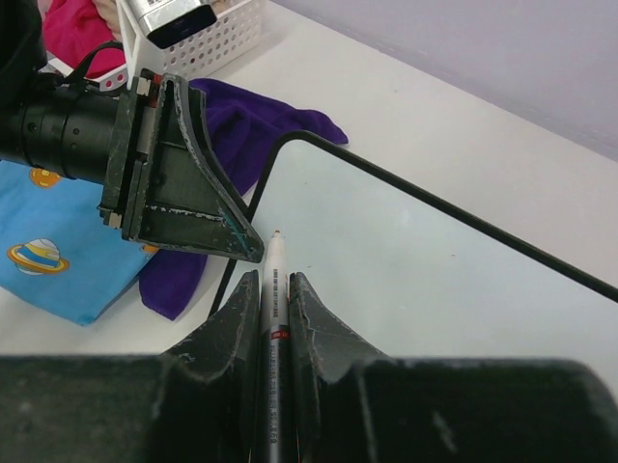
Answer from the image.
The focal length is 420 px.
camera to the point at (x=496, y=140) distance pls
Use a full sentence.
As far as I can tell, the point at (x=496, y=140) is 559 mm from the camera.
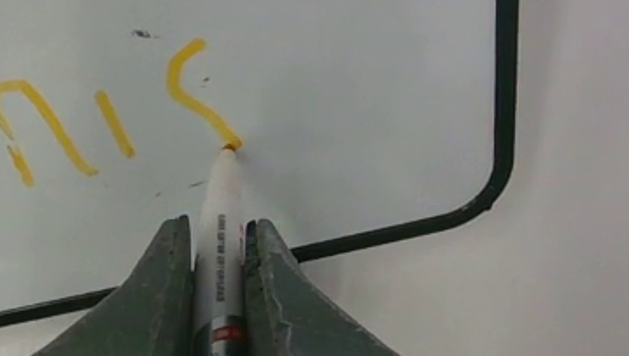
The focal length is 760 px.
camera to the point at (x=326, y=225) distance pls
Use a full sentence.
As far as I can tell, the point at (x=326, y=225) is 235 mm from the camera.
